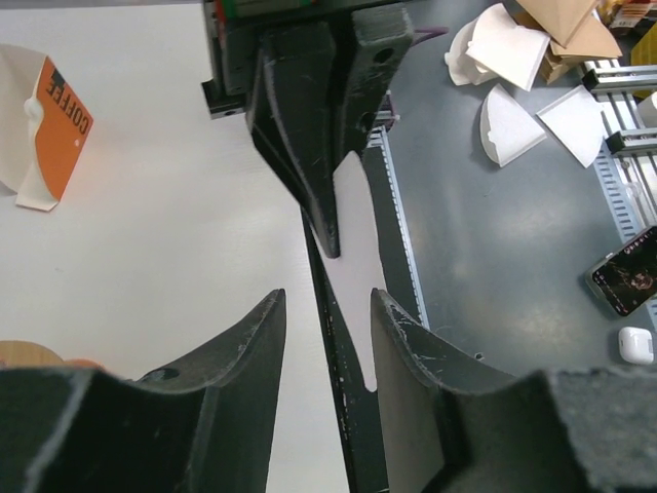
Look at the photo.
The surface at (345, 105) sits 15.5cm from the camera.
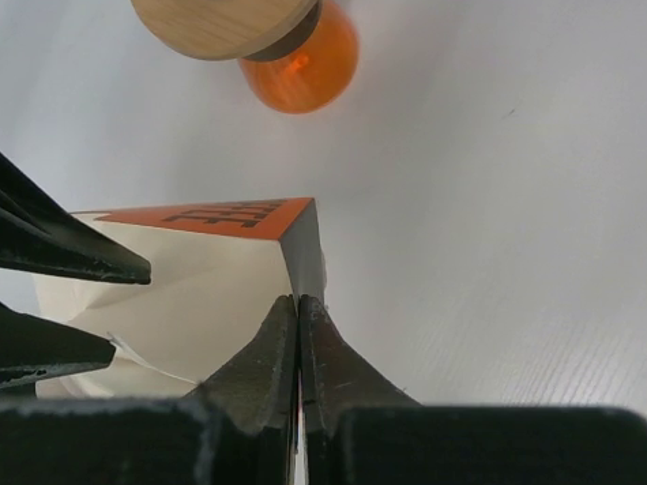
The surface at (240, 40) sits 27.0cm from the camera.
